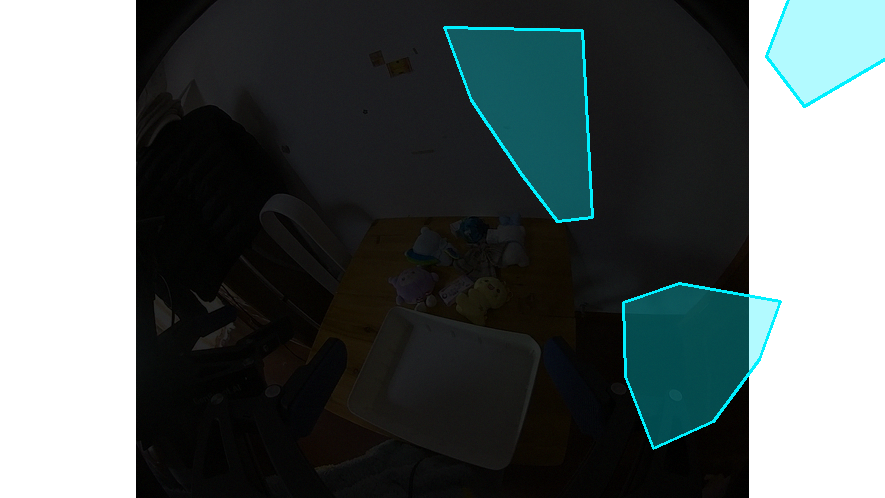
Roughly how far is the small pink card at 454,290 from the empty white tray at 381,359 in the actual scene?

233 mm

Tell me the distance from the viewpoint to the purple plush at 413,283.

565 mm

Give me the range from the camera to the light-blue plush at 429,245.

640 mm

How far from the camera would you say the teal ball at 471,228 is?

653 mm

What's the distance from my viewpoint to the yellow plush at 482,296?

506 mm

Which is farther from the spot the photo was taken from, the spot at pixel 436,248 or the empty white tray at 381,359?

the spot at pixel 436,248

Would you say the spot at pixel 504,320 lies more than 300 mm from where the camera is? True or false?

true

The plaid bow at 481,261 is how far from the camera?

599 mm

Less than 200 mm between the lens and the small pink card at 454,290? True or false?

false

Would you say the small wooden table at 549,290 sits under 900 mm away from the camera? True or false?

true

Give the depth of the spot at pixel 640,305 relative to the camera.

656 mm

